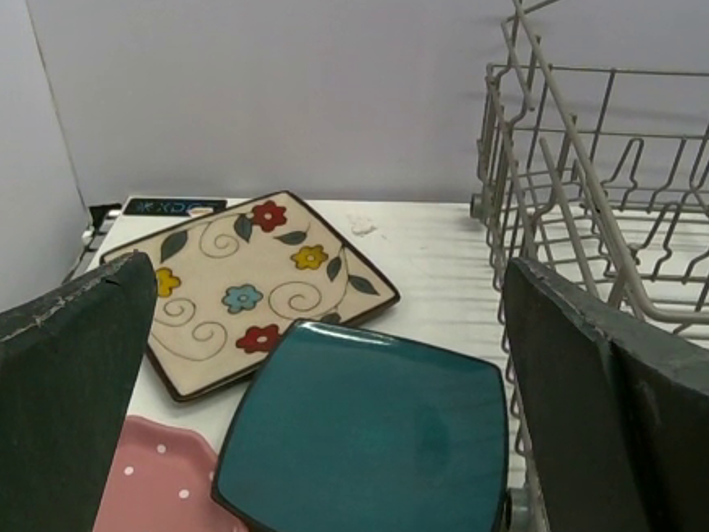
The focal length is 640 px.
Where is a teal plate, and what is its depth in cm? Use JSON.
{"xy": [366, 448], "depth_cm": 43.2}
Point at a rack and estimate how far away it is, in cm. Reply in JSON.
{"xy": [706, 200], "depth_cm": 68.2}
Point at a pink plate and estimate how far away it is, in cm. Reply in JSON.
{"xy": [160, 529], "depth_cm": 39.2}
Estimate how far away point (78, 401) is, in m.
0.11
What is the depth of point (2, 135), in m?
0.55
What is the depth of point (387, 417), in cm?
45.2
